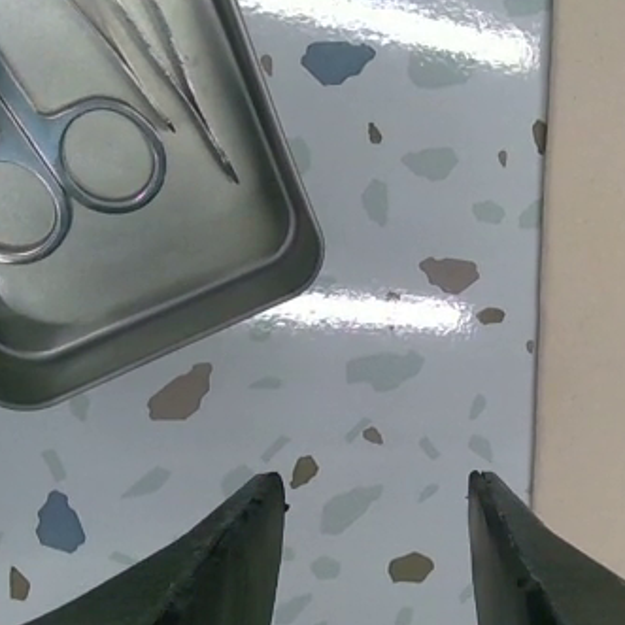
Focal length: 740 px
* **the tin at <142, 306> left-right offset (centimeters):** 7 to the left
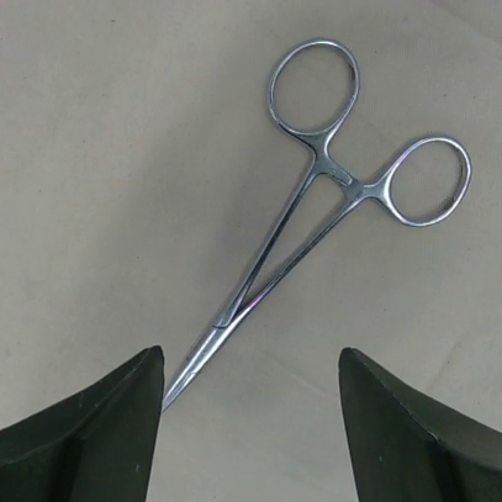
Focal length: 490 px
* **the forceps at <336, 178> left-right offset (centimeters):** 3 to the right
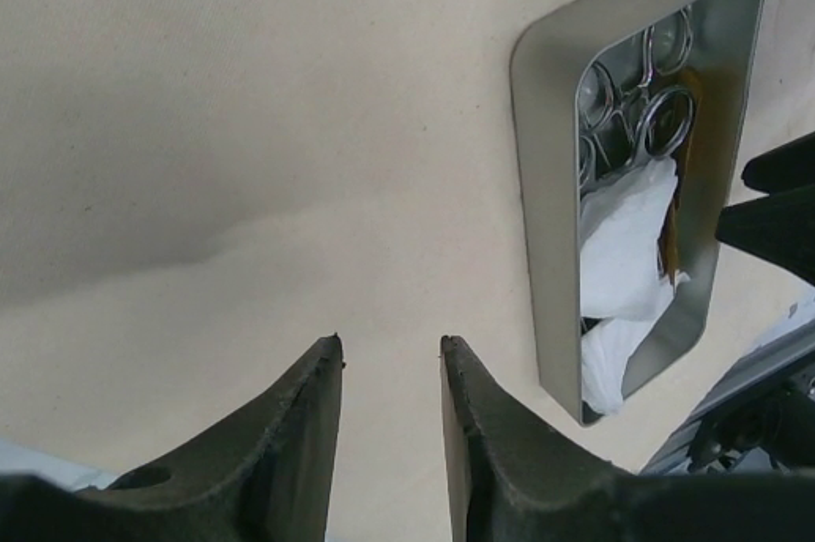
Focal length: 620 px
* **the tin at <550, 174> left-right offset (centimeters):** 5 to the right
